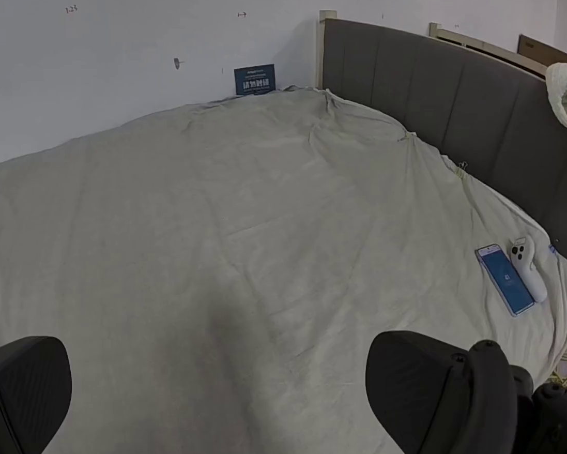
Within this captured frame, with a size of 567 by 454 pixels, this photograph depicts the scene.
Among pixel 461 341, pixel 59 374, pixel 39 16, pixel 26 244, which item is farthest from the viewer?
pixel 39 16

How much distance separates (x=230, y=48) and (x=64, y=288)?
0.999m

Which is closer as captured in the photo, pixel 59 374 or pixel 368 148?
pixel 59 374

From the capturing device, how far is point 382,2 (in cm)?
111.4

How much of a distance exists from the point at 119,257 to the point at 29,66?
846 mm

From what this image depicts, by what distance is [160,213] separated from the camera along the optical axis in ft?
1.810

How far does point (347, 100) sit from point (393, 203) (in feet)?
1.617

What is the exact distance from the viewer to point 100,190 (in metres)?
0.601

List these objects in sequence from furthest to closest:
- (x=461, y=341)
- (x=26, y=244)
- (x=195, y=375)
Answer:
1. (x=26, y=244)
2. (x=461, y=341)
3. (x=195, y=375)

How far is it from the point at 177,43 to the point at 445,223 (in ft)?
3.307

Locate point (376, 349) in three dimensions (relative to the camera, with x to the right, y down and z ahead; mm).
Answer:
(35, 45, 102)

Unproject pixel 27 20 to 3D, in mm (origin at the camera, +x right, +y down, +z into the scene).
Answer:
(-813, -678, 534)

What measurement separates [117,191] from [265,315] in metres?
0.451

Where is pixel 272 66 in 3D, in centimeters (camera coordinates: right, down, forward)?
(-2.5, -65.9, 109.7)

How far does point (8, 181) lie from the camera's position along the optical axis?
62.3cm

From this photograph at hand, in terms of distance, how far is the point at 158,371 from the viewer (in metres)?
0.339

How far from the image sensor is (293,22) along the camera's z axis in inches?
39.85

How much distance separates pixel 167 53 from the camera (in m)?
0.872

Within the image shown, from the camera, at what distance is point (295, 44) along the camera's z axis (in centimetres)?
108.0

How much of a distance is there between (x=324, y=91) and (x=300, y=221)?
71.2cm

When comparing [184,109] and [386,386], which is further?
[184,109]

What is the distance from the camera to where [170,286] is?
1.427 feet

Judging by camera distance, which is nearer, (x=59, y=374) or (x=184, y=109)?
(x=59, y=374)
